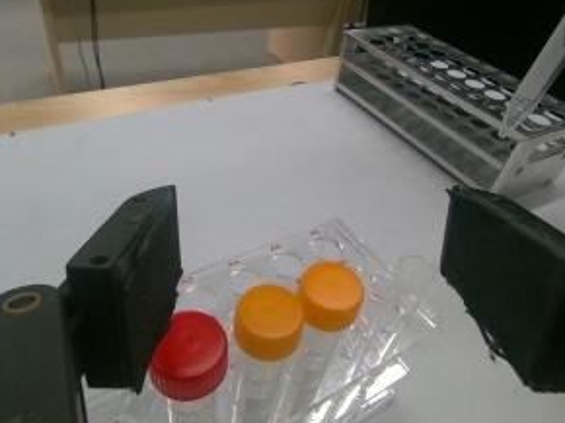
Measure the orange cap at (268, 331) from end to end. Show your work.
Real size: about 2.2 cm
Endpoints: (268, 285), (268, 359)
Size in the image = 359 - 285 = 74 px
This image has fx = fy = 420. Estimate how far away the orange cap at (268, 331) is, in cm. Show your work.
Depth = focal length * real size / size in the image = 420 * 2.2 / 74 = 12.5 cm
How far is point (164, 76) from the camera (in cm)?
202.9
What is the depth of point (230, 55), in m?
2.325
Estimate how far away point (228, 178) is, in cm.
37.1
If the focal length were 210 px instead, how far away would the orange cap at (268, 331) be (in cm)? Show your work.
Depth = focal length * real size / size in the image = 210 * 2.2 / 74 = 6.2 cm
